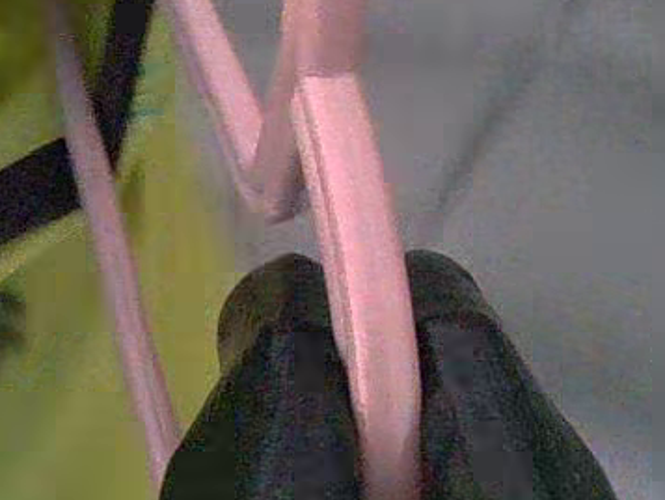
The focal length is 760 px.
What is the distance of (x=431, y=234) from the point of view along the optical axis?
0.460m

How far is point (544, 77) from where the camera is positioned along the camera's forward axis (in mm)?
516

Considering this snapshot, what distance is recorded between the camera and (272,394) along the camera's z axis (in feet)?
0.207

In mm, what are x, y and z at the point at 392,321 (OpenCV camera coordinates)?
(5, 6, 66)

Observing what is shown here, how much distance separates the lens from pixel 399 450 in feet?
0.210

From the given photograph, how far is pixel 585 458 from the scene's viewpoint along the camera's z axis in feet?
0.211

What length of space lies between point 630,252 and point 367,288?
1.318 ft

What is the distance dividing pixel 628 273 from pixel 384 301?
0.396m

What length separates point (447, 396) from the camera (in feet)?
0.210

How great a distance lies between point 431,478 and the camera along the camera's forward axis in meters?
0.062

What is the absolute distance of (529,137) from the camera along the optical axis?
1.595 feet

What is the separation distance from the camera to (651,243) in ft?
1.420

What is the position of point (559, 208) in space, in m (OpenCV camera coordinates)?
(0.135, -0.025, 0.454)

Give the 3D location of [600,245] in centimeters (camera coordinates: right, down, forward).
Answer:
(15.4, -0.3, 43.9)

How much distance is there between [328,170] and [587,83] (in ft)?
1.591
